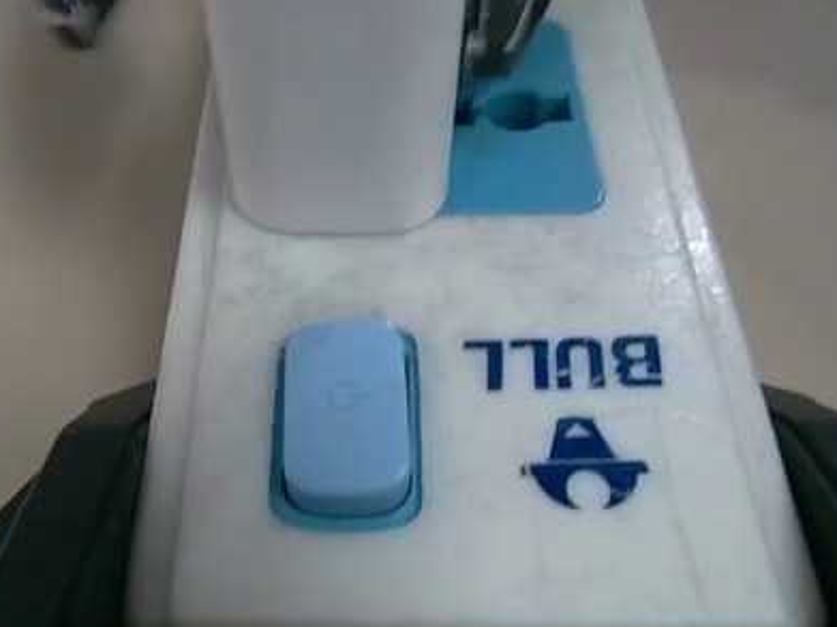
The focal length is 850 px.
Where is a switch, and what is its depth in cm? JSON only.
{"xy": [345, 422], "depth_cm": 7.3}
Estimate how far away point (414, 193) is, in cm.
8.6
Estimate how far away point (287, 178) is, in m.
0.083
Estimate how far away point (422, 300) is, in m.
0.085
